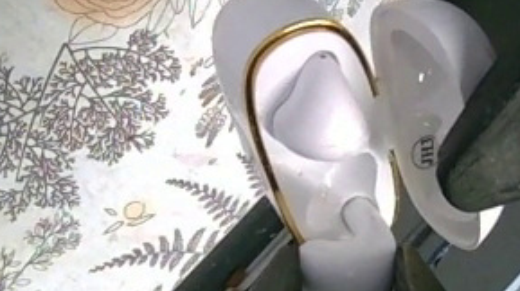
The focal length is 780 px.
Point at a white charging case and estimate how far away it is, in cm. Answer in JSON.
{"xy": [342, 117], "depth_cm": 12.8}
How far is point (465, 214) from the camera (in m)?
0.140
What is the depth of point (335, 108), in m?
0.127
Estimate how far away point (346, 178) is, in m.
0.138
